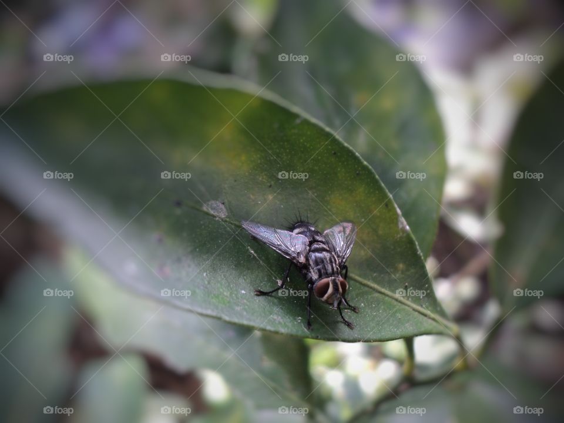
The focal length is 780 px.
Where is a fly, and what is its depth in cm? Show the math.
Location: (313, 259)
Endpoints: (241, 222), (358, 309)
Apparent span = sqrt((358 - 241)**2 + (309 - 222)**2) = 146 px
True span ~ 1.1 cm
Distance = focal length * true span / apparent span = 780 * 1.1 / 146 = 5.9 cm
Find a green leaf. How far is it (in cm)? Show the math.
Location: (195, 341)
Endpoints: (75, 290), (313, 396)
Apparent span = sqrt((313 - 75)**2 + (396 - 290)**2) = 261 px
True span ~ 2.5 cm
Distance = focal length * true span / apparent span = 780 * 2.5 / 261 = 7.5 cm
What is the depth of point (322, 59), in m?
0.08
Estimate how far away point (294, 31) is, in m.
0.08
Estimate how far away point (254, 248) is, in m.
0.06
